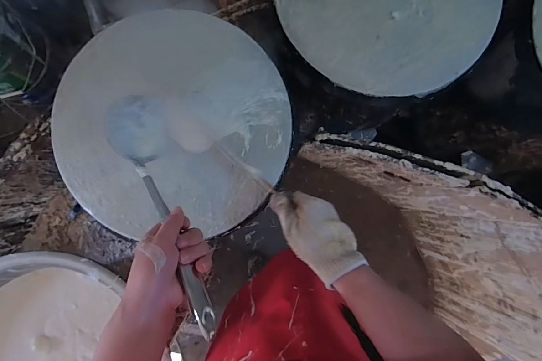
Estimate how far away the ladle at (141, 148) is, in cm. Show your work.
Edges: (144, 96), (205, 338)
Real size ≈ 31.1 cm
Size in pixels = √((205 - 144)² + (338 - 96)²) = 250 px
Focal length ≈ 310 px
Distance from the camera = focal length × real size / size in pixels = 310 × 31.1 / 250 = 38.6 cm
